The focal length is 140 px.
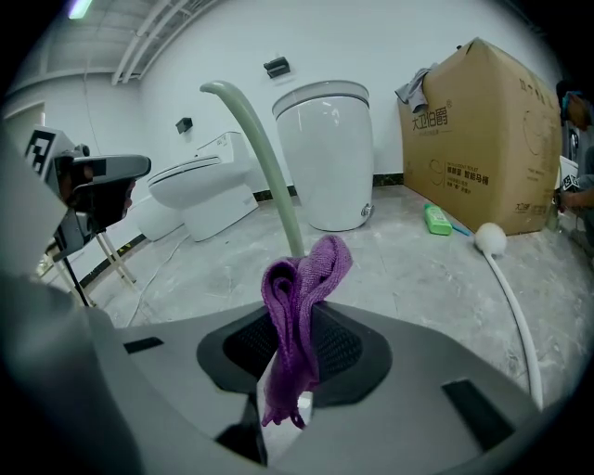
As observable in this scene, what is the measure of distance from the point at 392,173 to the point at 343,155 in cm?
86.0

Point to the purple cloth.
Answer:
[299, 311]

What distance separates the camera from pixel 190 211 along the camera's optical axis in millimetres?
678

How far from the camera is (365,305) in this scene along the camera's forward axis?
258 mm

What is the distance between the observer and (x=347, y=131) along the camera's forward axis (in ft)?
1.03

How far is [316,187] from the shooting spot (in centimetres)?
44.6

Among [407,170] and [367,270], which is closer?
[367,270]

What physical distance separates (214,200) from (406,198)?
45.08 inches

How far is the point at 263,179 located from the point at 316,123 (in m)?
0.99

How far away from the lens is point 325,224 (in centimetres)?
52.4

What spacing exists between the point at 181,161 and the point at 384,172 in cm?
213.0

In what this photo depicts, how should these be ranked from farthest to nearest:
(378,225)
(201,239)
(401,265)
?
1. (201,239)
2. (378,225)
3. (401,265)

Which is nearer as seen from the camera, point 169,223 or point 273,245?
point 273,245

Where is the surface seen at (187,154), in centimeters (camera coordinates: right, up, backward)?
(-125.0, 92.3, -121.4)

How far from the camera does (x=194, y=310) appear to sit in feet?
1.07

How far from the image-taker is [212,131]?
1.04 meters

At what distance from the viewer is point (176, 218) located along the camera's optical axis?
128.2 cm

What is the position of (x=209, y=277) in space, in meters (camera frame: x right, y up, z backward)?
(-0.320, -0.151, -0.444)
